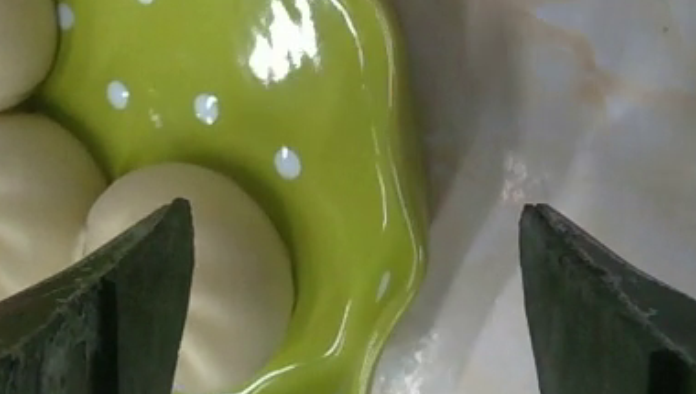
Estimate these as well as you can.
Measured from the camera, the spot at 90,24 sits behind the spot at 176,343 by 7.1 cm.
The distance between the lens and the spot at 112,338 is 10.3 cm.
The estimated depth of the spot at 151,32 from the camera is 19.9 cm.
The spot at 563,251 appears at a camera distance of 11.8 cm.
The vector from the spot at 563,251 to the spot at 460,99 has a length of 6.4 cm.
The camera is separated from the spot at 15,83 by 20.8 cm.
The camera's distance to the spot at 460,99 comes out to 17.4 cm.
